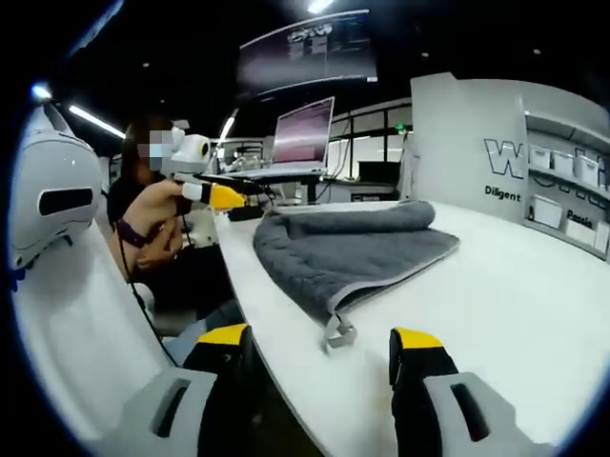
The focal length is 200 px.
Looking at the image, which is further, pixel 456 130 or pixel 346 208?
pixel 456 130

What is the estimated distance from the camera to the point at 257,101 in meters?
0.667

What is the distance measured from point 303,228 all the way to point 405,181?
8.608 feet

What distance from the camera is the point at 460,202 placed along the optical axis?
2.214m

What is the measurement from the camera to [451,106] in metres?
1.906

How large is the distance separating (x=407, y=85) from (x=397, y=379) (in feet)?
13.354

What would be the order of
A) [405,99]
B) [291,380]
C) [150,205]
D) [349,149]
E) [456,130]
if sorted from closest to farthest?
[291,380]
[150,205]
[456,130]
[405,99]
[349,149]

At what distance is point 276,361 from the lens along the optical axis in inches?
4.57

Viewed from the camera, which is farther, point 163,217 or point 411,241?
point 411,241

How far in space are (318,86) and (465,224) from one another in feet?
2.239

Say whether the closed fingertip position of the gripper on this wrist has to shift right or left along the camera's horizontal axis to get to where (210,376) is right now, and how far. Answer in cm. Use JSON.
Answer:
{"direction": "left", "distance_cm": 5.2}

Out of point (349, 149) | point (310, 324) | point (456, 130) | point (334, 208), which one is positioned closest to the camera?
point (310, 324)

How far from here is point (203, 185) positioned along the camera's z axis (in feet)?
0.762

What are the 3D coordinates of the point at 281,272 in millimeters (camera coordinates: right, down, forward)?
(-38, 39, 217)

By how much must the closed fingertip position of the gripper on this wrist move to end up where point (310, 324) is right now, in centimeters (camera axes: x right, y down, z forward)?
(-1.6, 1.7, 2.9)

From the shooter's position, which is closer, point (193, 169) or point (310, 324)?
point (310, 324)

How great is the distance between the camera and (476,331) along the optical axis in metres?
0.123

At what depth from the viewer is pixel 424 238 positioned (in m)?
0.341

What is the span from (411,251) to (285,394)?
0.851ft

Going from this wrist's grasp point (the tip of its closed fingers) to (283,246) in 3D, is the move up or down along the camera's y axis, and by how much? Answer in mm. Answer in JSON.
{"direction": "up", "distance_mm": 43}

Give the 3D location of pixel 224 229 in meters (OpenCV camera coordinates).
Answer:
(-0.205, -0.015, 0.419)

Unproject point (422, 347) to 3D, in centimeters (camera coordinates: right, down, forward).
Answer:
(5.3, 5.5, 7.9)

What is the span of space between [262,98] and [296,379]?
2.849 ft

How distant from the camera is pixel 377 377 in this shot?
0.102 meters

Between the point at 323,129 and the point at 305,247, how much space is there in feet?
1.527

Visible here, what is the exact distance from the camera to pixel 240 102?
69.1 centimetres

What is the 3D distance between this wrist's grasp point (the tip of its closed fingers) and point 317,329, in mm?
30
